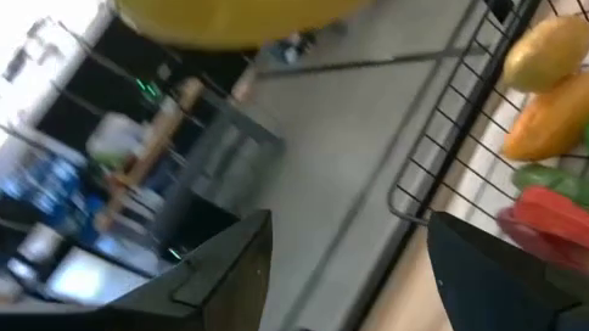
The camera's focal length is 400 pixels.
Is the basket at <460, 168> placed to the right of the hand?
Yes.
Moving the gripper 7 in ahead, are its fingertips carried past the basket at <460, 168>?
No.
